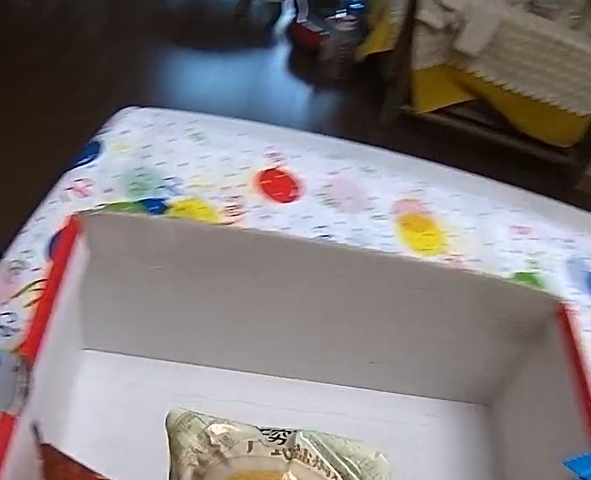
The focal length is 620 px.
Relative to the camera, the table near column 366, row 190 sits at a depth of 0.567 m.
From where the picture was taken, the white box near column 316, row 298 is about 0.346 m away.
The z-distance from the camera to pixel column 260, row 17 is 2.818 m.
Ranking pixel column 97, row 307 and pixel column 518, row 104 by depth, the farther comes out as pixel column 518, row 104.
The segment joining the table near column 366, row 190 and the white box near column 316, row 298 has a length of 0.240 m.
